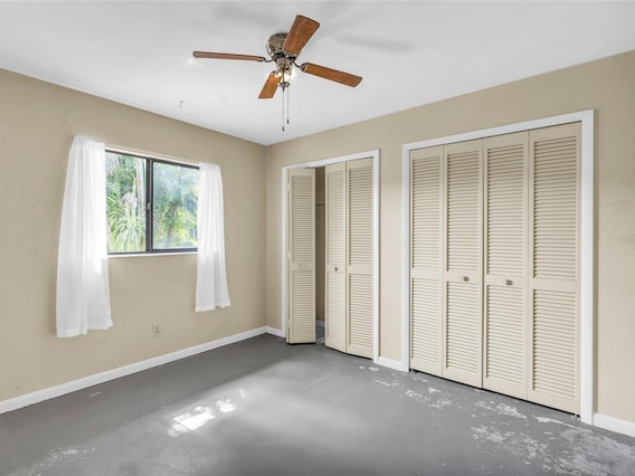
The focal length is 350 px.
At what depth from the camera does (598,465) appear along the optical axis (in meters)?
2.05

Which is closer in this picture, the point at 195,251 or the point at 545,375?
the point at 545,375

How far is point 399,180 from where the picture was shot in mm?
3456

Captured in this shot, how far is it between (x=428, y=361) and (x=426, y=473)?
1425mm

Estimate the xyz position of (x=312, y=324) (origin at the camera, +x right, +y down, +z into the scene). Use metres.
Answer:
(-0.07, 1.07, 4.26)

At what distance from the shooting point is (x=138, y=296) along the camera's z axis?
3254 millimetres

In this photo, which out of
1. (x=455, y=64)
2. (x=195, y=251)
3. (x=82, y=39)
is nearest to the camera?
(x=82, y=39)

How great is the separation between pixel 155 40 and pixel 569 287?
3.32 m

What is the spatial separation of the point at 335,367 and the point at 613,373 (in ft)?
7.00

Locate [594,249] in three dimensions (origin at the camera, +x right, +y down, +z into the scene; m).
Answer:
(1.91, 0.08, 2.49)

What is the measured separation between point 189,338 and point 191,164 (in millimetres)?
1906

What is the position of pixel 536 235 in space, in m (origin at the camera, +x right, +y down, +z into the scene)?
(1.68, -0.02, 2.75)

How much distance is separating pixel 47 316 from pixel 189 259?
4.45 ft

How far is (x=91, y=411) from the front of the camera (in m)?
2.50

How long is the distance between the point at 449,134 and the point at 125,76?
8.98 feet

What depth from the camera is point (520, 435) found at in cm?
233

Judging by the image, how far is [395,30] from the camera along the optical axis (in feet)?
6.91

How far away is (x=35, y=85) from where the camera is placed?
8.49 feet

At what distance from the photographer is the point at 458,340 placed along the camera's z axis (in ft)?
10.3

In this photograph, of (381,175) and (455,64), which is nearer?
(455,64)

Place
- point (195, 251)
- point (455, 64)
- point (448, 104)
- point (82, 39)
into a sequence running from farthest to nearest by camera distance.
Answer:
point (195, 251) > point (448, 104) > point (455, 64) > point (82, 39)

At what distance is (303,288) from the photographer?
428 centimetres

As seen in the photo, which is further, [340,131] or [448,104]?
[340,131]
